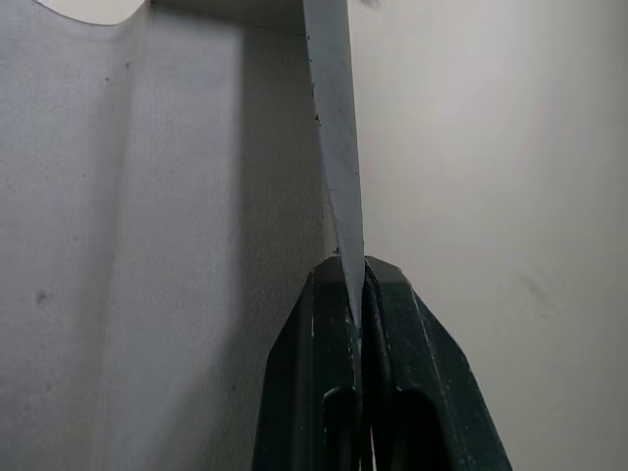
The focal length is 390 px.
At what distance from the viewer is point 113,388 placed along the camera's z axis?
9.8 cm

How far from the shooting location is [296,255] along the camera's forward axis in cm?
11.3

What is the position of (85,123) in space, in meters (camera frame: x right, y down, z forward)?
(-0.070, -0.036, 0.118)

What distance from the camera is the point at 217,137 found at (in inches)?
4.80

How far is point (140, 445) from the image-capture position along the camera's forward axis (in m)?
0.09

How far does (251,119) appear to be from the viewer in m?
0.12

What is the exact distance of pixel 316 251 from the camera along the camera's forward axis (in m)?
0.11

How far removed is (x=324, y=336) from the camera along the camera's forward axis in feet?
0.21

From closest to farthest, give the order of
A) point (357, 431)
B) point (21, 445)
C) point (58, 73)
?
1. point (357, 431)
2. point (21, 445)
3. point (58, 73)

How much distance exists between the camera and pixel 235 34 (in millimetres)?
133

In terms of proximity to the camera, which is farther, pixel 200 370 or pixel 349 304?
pixel 200 370

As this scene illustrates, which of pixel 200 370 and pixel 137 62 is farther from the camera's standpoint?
pixel 137 62

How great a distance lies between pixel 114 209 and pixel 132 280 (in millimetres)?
22

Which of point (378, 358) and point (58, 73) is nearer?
point (378, 358)

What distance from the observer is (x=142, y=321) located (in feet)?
0.34

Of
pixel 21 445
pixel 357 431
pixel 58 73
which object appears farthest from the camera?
pixel 58 73

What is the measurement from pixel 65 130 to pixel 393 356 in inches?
4.58

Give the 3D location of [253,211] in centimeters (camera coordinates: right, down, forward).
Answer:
(-1.8, -0.8, 11.6)

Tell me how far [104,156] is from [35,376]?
0.207ft

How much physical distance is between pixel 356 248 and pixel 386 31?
102 millimetres

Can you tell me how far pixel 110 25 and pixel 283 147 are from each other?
7.3 cm

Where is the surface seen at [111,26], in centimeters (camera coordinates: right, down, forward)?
(-6.8, -7.1, 12.8)
